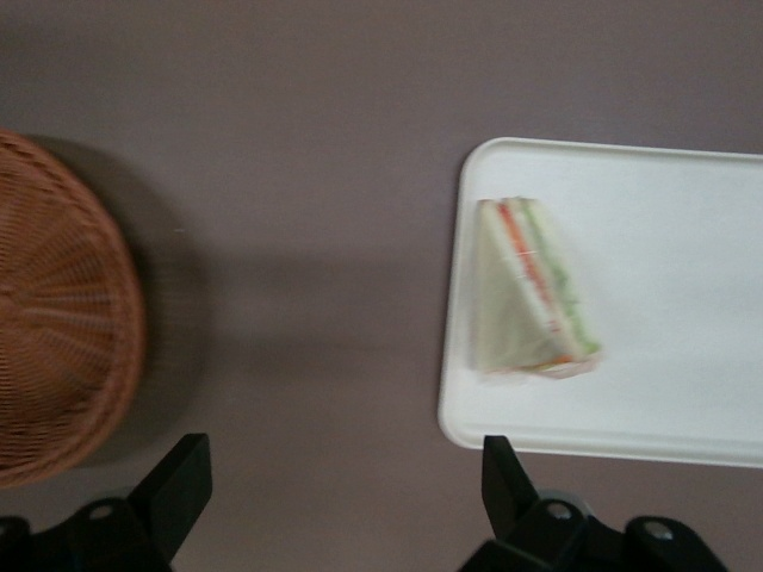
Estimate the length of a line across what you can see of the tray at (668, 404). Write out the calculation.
True size ≈ 27.1 cm
Edge pixels: (598, 457), (619, 147)
Size in pixels = √((619 - 598)² + (457 - 147)²) = 311 px
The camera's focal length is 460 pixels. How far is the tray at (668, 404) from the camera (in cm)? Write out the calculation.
Depth = focal length × true size / size in pixels = 460 × 27.1 / 311 = 40.1 cm
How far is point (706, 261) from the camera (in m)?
0.391
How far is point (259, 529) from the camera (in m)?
0.439
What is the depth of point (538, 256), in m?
0.345
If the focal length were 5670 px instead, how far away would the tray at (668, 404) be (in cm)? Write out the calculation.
Depth = focal length × true size / size in pixels = 5670 × 27.1 / 311 = 494.1 cm
